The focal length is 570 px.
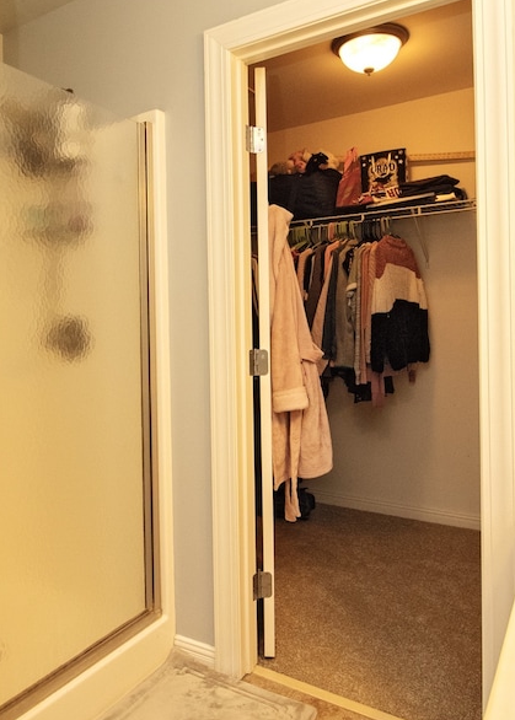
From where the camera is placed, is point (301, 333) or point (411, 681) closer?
point (411, 681)

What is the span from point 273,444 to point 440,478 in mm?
1581

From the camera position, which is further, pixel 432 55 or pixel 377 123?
pixel 377 123

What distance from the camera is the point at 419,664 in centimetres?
196

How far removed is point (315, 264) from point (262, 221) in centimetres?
136

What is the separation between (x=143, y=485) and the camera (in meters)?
1.91

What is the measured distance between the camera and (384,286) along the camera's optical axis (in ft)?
10.2

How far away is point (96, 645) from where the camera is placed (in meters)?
1.69

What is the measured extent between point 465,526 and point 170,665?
207cm

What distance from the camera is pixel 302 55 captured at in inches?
109

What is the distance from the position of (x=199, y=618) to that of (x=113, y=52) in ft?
6.63

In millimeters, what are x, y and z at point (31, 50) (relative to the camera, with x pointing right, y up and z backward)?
(-903, 1222, -2299)

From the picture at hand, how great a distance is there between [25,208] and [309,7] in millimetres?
972

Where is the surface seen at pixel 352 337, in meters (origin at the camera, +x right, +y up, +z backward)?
(0.51, 0.12, -3.16)

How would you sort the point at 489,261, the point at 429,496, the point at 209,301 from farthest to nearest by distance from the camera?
the point at 429,496 → the point at 209,301 → the point at 489,261

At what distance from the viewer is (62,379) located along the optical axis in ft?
5.29

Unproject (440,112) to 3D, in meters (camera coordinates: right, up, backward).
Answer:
(1.03, 1.40, -3.42)

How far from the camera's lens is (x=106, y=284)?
70.1 inches

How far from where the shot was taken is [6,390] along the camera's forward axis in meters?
1.45

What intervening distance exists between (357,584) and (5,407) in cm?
182

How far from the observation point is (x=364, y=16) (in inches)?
65.4

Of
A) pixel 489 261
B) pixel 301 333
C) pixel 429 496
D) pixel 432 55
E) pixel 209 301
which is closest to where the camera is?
pixel 489 261

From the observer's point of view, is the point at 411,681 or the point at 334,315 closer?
the point at 411,681
